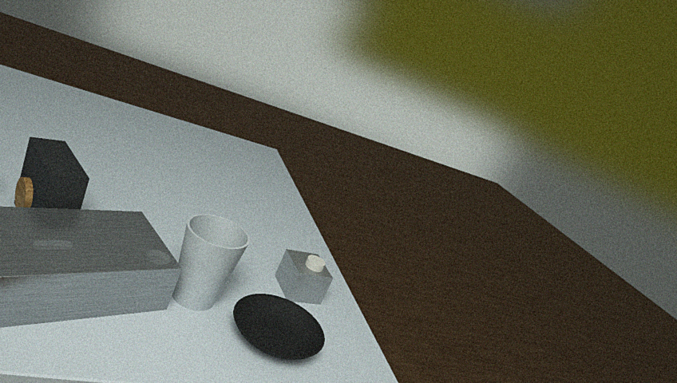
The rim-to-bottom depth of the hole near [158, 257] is 0.3in.
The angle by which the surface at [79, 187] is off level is 90 degrees.
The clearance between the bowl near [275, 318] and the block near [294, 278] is 1.3in.
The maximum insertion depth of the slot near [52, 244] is 0.3in.
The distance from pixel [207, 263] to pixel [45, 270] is 7.0in.
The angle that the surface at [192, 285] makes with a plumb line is 7 degrees.
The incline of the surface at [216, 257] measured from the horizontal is 83 degrees.
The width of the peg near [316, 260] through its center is 1.2in.
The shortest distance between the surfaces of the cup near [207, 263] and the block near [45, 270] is 0.4in.
